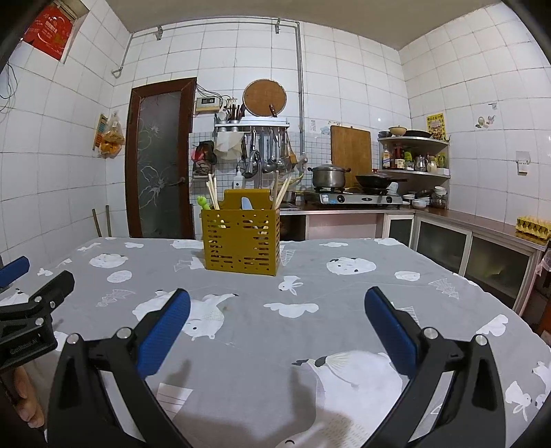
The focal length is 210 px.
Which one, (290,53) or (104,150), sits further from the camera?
(290,53)

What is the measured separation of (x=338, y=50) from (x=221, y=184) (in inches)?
71.51

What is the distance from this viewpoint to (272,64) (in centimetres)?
150.1

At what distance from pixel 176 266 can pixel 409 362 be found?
1.516 feet

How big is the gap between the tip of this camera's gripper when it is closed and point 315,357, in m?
0.130

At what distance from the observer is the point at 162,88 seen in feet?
4.532

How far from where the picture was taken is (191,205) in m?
1.653

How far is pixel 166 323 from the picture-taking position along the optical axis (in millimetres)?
76

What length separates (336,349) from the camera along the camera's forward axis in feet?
0.668

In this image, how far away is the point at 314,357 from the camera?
19.5cm

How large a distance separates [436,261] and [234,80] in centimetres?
215.0

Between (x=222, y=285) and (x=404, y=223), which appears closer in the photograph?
(x=222, y=285)

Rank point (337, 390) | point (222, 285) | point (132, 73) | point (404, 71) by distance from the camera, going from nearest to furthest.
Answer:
point (337, 390)
point (222, 285)
point (132, 73)
point (404, 71)

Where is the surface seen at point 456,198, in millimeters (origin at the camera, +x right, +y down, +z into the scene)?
(1642, -254, 1399)

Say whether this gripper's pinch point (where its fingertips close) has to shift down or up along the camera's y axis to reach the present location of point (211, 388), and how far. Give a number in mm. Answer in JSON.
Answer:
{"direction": "down", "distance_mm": 115}

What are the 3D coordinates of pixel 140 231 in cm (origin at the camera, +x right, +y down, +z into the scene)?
(-121.8, 4.6, 162.2)

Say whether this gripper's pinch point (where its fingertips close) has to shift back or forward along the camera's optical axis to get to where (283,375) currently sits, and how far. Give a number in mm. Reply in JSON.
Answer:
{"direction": "forward", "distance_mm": 42}

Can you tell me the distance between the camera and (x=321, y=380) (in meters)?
0.161

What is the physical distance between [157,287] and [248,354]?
0.232 m

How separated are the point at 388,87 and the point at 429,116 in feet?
1.804

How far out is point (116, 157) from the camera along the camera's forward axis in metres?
1.428

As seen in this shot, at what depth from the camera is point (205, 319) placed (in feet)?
0.845

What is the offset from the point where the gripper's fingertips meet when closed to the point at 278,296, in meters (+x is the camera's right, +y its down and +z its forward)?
(0.003, 0.076, 0.199)

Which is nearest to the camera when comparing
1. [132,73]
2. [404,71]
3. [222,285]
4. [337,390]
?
[337,390]

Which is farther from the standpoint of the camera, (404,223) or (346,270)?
(404,223)

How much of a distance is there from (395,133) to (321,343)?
2.002 m

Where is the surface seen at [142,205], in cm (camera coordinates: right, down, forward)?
(-117.9, -18.2, 159.0)
